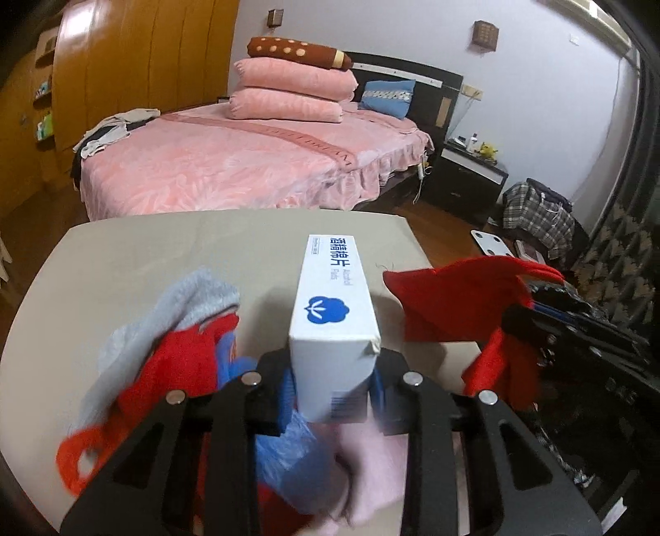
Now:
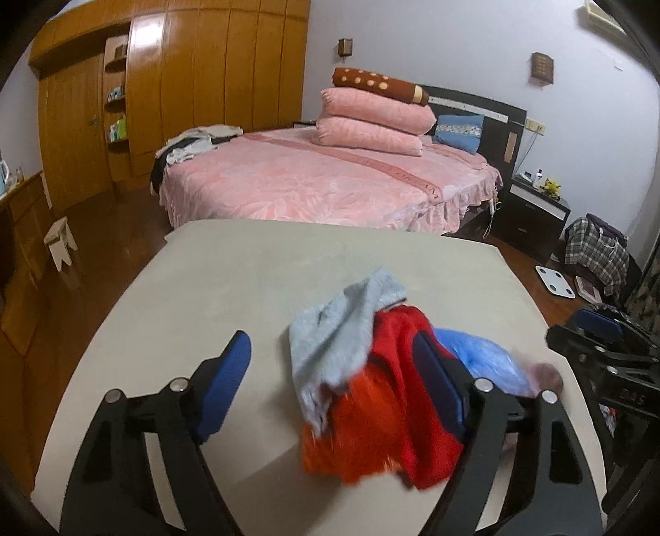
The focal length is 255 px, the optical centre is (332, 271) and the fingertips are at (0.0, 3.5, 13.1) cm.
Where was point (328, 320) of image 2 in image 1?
[126, 344]
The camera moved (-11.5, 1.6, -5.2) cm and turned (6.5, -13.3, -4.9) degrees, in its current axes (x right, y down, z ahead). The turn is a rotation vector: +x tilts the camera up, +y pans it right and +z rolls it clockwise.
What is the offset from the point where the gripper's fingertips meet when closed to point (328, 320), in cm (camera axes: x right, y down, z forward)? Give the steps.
Match in image 1: (126, 344)
Lens distortion: too large to triangulate
Depth by eye ≈ 20.0 cm
Right of the camera = (x − centre x) × depth / focal length = (328 − 332) × 20.0 / 255 = -0.3 cm
Down from the camera = (y − centre y) × depth / focal length = (320 − 271) × 20.0 / 255 = 3.8 cm
From the fingertips = (right, down, depth) − fingertips = (-0.3, 3.8, 20.0) − (0.0, 3.5, 13.1) = (-0.3, 0.3, 6.9) cm
Would the fingertips close on that exact spot? no
